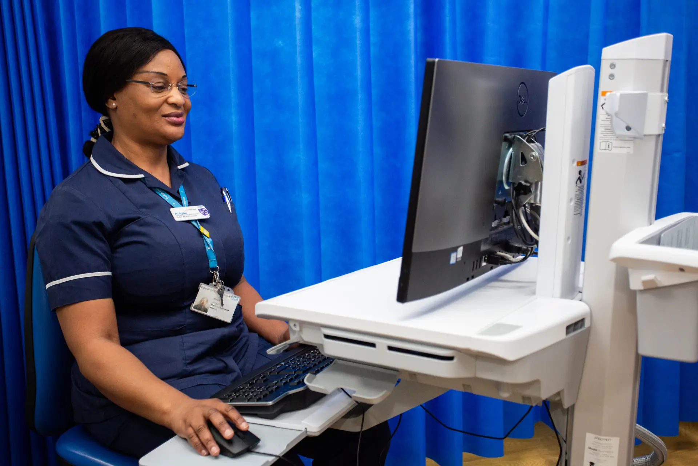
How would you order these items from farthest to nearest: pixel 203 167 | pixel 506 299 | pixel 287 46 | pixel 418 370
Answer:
1. pixel 287 46
2. pixel 203 167
3. pixel 506 299
4. pixel 418 370

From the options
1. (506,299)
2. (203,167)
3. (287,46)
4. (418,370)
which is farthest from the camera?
(287,46)

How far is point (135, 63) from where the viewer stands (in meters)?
1.37

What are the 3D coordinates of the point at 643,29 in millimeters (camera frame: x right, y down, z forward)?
(891, -615, 1817)

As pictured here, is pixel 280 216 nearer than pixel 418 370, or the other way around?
pixel 418 370

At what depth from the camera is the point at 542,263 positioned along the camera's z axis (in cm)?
100

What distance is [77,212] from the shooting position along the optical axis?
1.22 meters

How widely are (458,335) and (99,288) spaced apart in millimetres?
756

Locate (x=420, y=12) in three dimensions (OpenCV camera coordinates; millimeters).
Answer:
(235, -720, 1967)

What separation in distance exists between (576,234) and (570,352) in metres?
0.21

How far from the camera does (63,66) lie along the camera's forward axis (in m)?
2.13

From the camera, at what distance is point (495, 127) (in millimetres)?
979

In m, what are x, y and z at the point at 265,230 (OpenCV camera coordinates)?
(-0.29, -0.01, 2.12)

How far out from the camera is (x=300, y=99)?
2000mm

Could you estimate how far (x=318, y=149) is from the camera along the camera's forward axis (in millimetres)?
2016

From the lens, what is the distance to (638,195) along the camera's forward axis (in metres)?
0.92

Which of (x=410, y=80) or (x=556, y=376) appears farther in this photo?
(x=410, y=80)

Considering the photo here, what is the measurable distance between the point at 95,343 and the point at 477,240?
76cm

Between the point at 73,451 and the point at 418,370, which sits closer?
the point at 418,370

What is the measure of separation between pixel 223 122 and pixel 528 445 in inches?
61.6

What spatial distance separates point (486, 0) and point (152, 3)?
113 centimetres

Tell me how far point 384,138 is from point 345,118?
145 millimetres

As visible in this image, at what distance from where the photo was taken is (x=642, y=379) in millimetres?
2021
